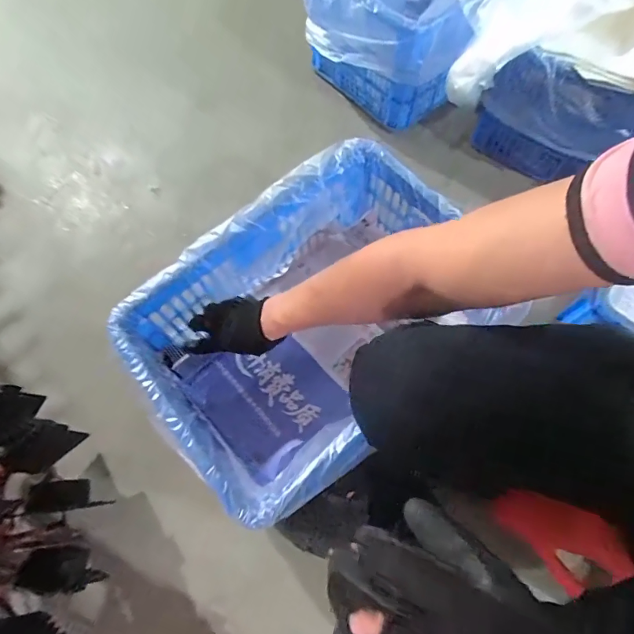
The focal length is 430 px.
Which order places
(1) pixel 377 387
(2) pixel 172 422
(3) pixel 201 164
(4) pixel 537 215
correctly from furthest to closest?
(3) pixel 201 164 → (2) pixel 172 422 → (1) pixel 377 387 → (4) pixel 537 215

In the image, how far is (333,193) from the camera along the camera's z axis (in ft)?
2.319

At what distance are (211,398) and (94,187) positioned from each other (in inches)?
24.87

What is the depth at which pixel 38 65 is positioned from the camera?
1102 mm

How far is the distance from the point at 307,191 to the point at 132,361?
1.139ft

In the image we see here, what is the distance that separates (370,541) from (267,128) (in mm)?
1082

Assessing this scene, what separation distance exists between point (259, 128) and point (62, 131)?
0.492m

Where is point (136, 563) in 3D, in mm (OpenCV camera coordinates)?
(-297, 407, 714)

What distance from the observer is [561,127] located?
83.4cm

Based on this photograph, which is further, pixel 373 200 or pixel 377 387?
pixel 373 200

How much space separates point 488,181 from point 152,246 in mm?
840

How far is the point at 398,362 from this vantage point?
0.400m

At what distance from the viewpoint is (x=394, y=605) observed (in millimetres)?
217

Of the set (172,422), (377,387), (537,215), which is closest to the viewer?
(537,215)

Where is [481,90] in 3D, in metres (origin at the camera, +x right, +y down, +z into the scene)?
(0.319, -0.439, 0.829)

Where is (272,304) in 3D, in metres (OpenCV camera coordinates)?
(-0.059, -0.017, 0.571)

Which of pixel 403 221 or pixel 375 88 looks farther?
pixel 375 88

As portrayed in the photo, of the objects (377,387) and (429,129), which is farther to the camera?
(429,129)

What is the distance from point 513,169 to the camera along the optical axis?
101.2cm

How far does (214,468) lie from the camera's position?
20.15 inches

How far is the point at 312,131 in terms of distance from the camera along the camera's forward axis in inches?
43.23

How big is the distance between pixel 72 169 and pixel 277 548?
0.964 meters

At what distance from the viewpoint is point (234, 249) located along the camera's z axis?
25.76 inches
